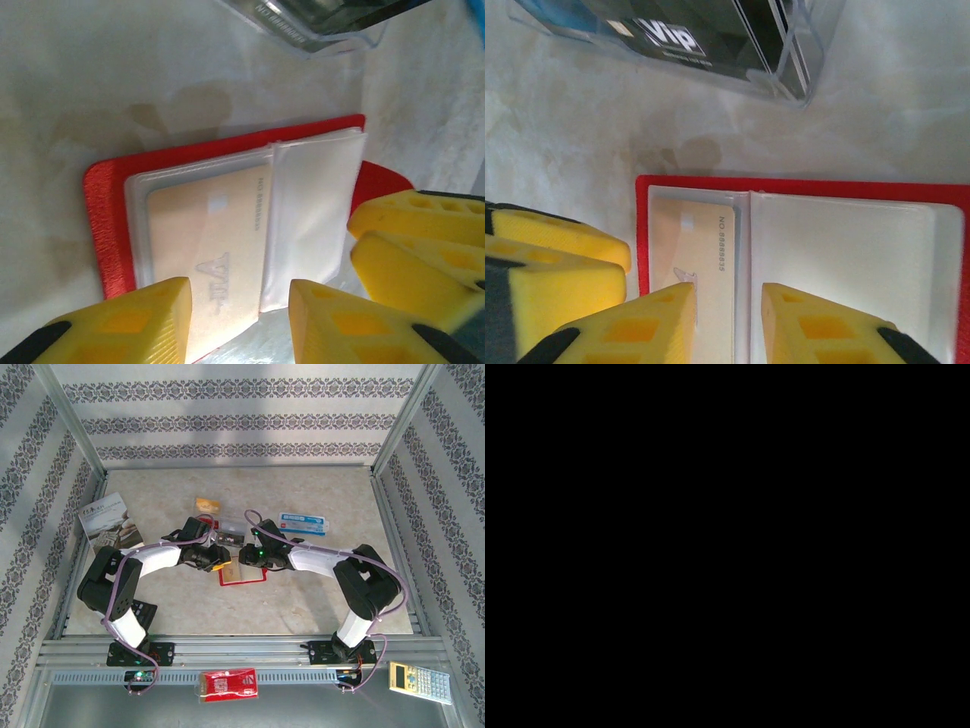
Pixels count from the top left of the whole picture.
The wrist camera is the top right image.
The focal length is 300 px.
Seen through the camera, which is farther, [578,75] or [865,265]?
[578,75]

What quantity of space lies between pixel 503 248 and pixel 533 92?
0.623ft

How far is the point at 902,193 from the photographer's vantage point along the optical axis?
10.0 centimetres

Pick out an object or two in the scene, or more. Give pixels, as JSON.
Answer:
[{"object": "clear case", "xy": [697, 38]}]

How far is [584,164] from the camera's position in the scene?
0.206 metres

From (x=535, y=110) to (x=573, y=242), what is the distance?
0.524 ft

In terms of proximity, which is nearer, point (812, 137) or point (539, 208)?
point (812, 137)

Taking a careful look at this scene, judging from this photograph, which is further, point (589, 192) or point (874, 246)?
point (589, 192)

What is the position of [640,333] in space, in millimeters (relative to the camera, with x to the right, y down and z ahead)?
(-20, 34, 67)

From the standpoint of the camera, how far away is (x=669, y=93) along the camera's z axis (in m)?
0.157

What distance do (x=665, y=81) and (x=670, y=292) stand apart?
0.380ft

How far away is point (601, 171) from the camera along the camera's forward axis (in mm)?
195

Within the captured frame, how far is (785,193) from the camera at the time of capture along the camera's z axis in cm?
12.3

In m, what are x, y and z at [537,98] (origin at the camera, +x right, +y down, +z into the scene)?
(-0.152, -0.069, 0.236)

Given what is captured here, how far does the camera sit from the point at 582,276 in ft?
0.322

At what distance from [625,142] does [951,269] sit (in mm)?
167

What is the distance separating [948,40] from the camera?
9.2 centimetres

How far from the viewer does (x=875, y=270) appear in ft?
0.331
